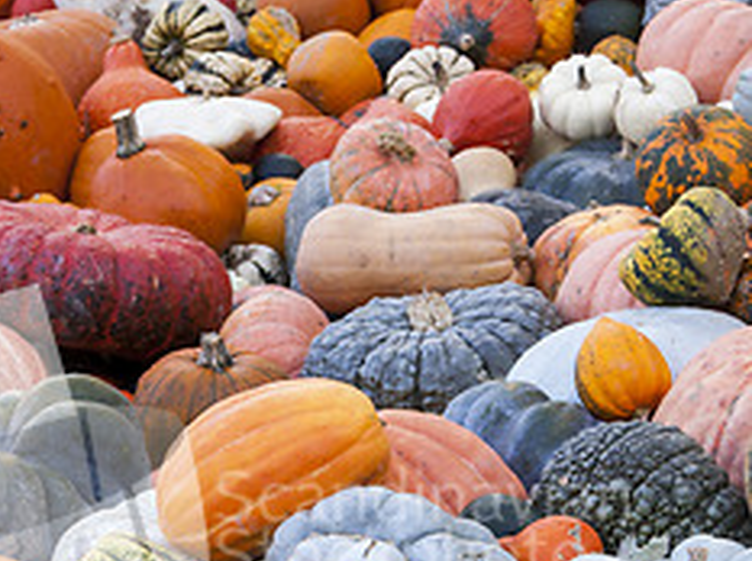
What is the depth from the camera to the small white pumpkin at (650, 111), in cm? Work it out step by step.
Edge pixels: (615, 129), (686, 78)
Real span parallel to the image plane ≈ 29.6 cm
Apparent span = √((686 − 615)² + (129 − 78)²) = 87 px
Focal length ≈ 1830 px
Distance from the camera = focal length × real span ÷ apparent span = 1830 × 29.6 ÷ 87 = 622.6 cm
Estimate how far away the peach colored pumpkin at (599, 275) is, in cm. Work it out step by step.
Edge pixels: (643, 228), (566, 322)
Real span parallel to the image plane ≈ 35.6 cm
Apparent span = √((643 − 566)² + (322 − 228)²) = 122 px
Distance from the camera = focal length × real span ÷ apparent span = 1830 × 35.6 ÷ 122 = 534.0 cm
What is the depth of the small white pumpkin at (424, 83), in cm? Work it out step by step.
Edge pixels: (450, 47), (402, 104)
Real span parallel to the image plane ≈ 28.4 cm
Apparent span = √((450 − 402)² + (104 − 47)²) = 75 px
Distance from the camera = focal length × real span ÷ apparent span = 1830 × 28.4 ÷ 75 = 693.0 cm
